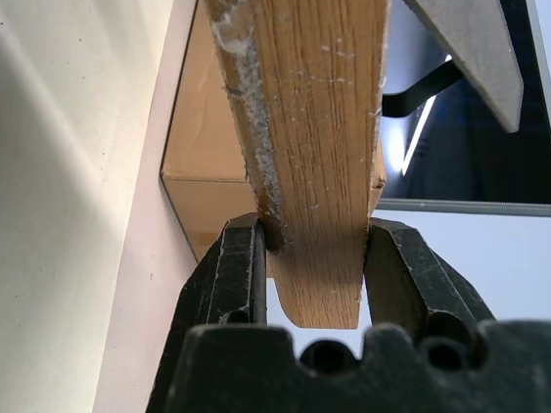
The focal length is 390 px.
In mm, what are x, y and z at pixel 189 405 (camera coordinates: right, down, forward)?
(-11, 26, 51)

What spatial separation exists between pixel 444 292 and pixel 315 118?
0.128ft

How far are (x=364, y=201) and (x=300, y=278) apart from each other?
0.126ft

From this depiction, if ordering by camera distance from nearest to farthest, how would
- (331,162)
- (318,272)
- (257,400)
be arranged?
(257,400) → (331,162) → (318,272)

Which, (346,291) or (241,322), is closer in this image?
(241,322)

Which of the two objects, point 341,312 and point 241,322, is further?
point 341,312

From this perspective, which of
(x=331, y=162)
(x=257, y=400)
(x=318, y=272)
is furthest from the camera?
(x=318, y=272)

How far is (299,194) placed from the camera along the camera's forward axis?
0.085 meters

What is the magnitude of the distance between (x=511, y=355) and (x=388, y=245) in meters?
0.035

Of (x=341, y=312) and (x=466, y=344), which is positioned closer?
(x=466, y=344)

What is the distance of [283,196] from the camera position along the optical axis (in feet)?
0.284

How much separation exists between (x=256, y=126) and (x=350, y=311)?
0.080m

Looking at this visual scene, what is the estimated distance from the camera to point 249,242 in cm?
8.4

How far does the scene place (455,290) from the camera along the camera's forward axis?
6.8cm

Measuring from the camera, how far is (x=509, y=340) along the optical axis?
5.9cm

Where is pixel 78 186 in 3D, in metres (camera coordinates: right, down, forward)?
(-0.100, -0.010, 0.198)

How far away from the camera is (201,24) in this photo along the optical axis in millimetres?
402

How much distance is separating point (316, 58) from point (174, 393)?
57mm

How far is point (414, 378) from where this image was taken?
0.053 meters

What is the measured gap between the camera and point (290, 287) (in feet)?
0.395

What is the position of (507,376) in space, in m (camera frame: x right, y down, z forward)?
(0.033, 0.024, 0.054)

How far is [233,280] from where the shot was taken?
0.070 meters
